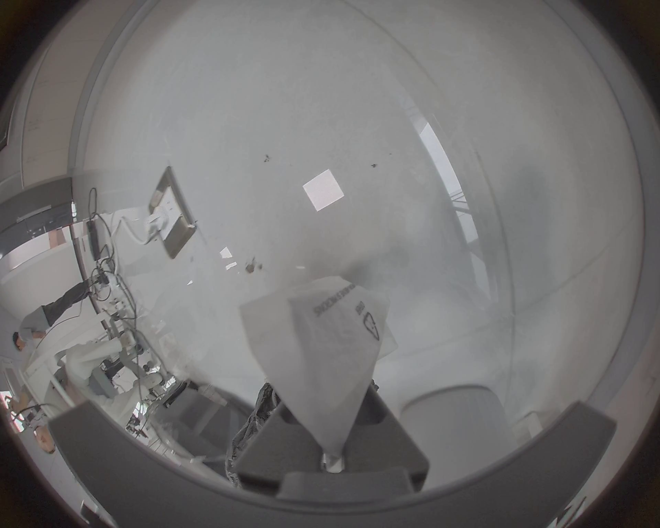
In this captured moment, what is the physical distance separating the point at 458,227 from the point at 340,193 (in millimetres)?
110

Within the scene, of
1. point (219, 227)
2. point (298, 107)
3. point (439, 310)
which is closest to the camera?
point (298, 107)

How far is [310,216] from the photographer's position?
166 millimetres

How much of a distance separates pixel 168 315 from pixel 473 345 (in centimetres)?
59.3

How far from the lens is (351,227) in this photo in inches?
6.32

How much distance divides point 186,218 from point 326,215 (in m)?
0.209

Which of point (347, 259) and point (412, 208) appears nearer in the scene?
point (412, 208)

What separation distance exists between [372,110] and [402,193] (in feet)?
0.255

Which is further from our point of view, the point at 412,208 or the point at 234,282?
the point at 234,282

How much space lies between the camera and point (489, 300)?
5.71 inches

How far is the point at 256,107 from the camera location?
0.141 m

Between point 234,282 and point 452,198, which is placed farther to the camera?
point 234,282

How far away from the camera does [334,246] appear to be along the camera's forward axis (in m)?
0.171

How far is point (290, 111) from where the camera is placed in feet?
0.446

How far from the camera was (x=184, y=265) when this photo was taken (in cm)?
24.4

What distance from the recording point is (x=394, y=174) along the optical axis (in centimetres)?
13.5

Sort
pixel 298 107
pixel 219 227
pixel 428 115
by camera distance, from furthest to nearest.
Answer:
pixel 219 227 > pixel 298 107 > pixel 428 115

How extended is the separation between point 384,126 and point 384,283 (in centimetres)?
14.4

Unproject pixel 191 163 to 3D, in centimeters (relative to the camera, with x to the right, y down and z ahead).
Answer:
(-18.5, -13.4, 18.2)

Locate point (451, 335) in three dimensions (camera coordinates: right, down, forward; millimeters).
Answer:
(139, 82, 169)

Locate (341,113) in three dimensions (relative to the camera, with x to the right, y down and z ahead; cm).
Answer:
(1.1, -13.2, 12.7)

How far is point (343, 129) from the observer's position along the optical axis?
0.132 m

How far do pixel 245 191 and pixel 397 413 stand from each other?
1.315ft
